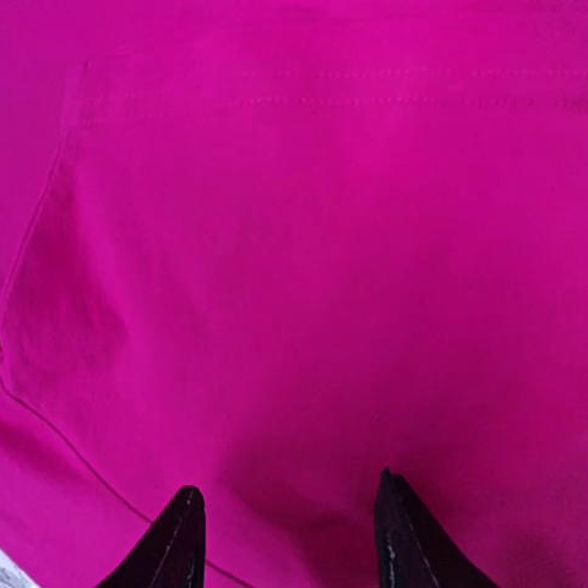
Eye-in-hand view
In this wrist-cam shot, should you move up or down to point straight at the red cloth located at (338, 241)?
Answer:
up
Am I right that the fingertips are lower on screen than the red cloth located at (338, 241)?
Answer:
yes
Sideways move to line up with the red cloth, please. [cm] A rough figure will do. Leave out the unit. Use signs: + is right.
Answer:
1
